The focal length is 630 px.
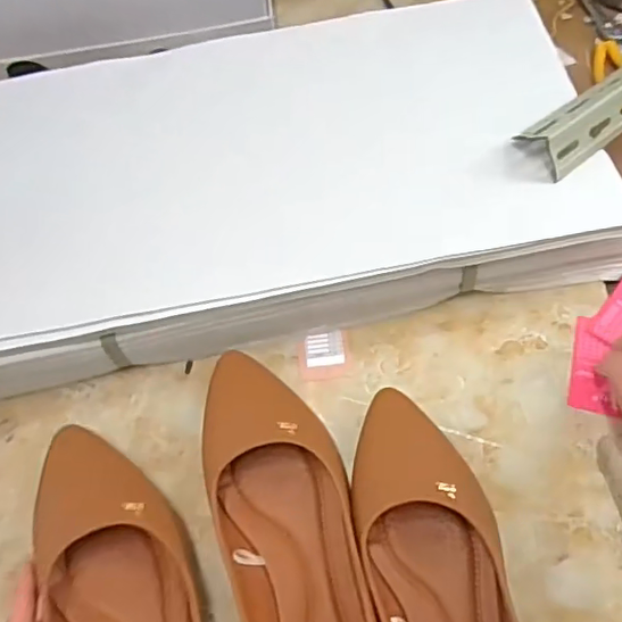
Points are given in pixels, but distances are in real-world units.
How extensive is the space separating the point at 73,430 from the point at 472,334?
0.29m

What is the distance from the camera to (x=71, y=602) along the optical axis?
0.40 m

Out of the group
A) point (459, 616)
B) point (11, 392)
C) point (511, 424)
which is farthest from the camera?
point (11, 392)

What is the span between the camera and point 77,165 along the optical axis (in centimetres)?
57.1

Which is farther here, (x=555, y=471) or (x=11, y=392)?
(x=11, y=392)

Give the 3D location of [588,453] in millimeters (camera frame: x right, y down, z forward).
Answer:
(192, 98, 433)

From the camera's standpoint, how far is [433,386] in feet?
1.52

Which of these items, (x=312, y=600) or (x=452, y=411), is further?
(x=452, y=411)

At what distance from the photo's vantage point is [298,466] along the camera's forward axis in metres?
0.44

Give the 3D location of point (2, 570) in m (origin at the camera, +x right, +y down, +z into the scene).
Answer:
(-0.208, 0.176, 0.450)

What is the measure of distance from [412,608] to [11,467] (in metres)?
0.30

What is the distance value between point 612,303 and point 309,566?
0.969 feet

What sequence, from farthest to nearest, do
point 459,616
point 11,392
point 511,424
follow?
point 11,392
point 511,424
point 459,616

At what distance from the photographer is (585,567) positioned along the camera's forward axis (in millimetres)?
404

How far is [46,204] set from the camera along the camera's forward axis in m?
0.55

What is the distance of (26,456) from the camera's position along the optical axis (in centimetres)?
46.8

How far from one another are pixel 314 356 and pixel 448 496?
0.484 feet

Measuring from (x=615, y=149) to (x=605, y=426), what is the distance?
258mm

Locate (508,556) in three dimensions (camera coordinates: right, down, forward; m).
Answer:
(0.130, 0.160, 0.414)

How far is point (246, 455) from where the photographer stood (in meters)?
0.45

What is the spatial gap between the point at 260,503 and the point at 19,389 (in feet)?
0.68

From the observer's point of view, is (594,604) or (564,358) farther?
(564,358)

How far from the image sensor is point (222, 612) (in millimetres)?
417
